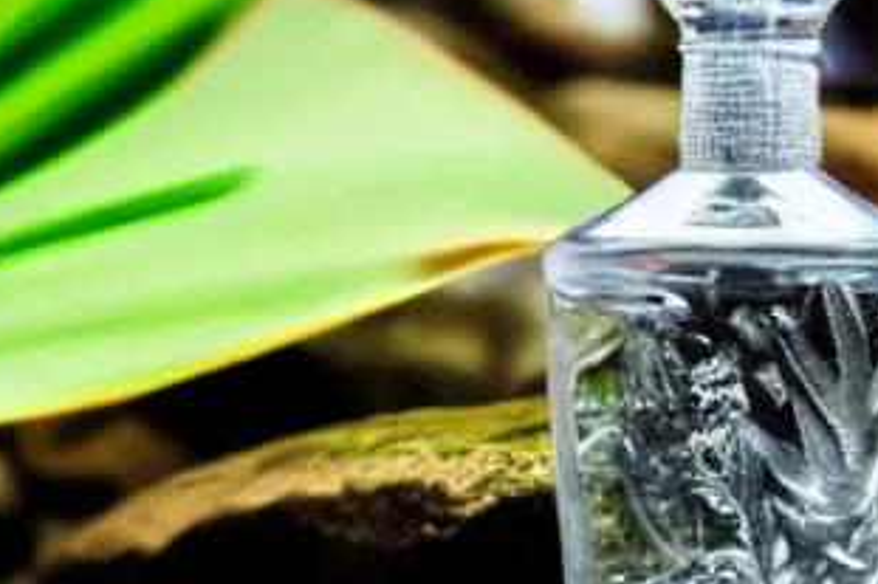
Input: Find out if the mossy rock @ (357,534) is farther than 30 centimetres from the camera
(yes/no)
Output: Yes.
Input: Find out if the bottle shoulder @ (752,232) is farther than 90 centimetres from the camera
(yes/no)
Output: No.
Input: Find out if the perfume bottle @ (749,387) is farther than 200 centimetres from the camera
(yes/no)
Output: No.
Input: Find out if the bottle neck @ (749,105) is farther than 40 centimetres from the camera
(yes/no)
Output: Yes.
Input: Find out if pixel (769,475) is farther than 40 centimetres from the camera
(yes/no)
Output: Yes.
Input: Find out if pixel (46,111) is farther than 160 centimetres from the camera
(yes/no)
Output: No.
